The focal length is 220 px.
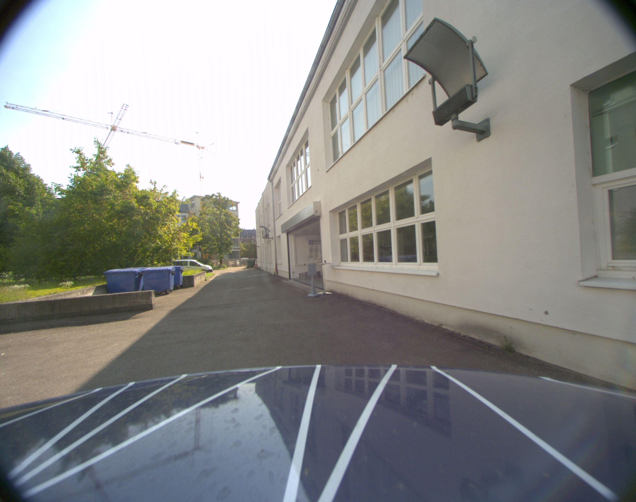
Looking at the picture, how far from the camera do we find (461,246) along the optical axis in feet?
11.5

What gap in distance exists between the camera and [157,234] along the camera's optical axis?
48.3 feet

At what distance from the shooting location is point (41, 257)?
11.4 metres

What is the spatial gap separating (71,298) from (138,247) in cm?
745

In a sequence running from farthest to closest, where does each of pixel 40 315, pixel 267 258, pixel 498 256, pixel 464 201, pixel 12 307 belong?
pixel 267 258 > pixel 12 307 > pixel 40 315 > pixel 464 201 > pixel 498 256

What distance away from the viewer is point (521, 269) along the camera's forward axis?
2801 millimetres

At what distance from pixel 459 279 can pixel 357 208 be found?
4.07 m

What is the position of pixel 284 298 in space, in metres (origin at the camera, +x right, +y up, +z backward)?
(-1.36, -1.77, -8.76)

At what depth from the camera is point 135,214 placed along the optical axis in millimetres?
13178

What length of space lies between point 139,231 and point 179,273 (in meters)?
4.45

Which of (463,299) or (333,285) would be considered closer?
(463,299)

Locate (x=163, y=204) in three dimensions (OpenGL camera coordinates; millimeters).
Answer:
(-10452, 3253, -14952)

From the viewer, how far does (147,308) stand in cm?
667

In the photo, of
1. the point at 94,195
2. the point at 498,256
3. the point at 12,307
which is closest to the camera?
the point at 498,256

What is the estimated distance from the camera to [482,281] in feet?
10.6

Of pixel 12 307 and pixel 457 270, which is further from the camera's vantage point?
pixel 12 307

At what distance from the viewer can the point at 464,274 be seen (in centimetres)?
351

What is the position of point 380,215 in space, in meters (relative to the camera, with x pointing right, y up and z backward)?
(2.30, 1.42, -8.37)

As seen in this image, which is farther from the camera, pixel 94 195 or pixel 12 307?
pixel 94 195

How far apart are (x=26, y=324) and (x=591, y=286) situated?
11.0 m

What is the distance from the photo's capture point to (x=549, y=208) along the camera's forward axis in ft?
8.23

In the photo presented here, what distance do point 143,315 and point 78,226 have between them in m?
10.2

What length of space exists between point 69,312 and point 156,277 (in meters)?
4.62
